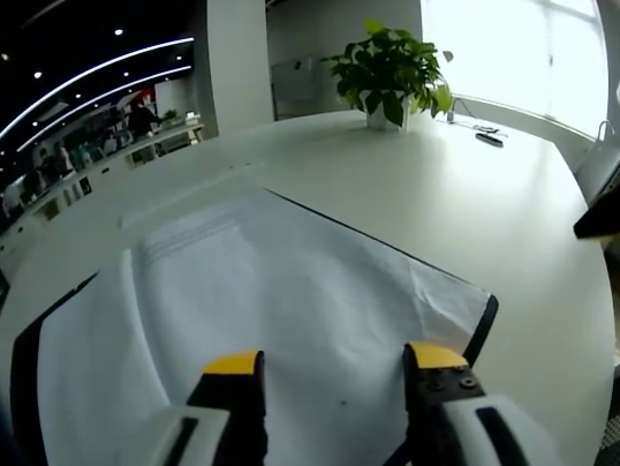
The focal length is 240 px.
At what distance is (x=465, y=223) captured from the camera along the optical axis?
0.721 feet

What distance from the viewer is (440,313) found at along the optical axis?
125 millimetres

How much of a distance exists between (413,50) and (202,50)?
2640mm

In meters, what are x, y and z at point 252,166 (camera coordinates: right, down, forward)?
(-0.111, -0.127, 0.447)

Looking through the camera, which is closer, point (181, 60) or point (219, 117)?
point (219, 117)

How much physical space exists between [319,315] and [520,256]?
195 mm

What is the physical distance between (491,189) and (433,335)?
0.953ft

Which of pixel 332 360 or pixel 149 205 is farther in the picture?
pixel 149 205

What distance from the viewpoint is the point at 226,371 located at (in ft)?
0.27

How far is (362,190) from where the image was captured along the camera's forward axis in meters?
0.30

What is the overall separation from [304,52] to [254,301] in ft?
11.10

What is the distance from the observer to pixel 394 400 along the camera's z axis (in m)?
0.09

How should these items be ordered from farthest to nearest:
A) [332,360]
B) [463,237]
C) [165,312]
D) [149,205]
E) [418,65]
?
[418,65] → [149,205] → [463,237] → [165,312] → [332,360]

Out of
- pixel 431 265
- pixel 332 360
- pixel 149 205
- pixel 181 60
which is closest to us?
pixel 332 360

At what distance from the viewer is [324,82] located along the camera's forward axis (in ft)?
8.47

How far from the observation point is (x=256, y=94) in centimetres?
251.8

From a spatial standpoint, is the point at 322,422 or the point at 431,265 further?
the point at 431,265

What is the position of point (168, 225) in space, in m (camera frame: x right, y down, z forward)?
(-0.170, -0.010, 0.257)

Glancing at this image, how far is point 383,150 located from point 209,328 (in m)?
0.46

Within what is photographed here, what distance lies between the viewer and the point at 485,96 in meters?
1.43

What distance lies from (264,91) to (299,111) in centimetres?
65.4

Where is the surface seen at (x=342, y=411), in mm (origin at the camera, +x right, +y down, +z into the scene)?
(13, 82, 89)

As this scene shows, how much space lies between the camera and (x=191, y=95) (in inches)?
199.09
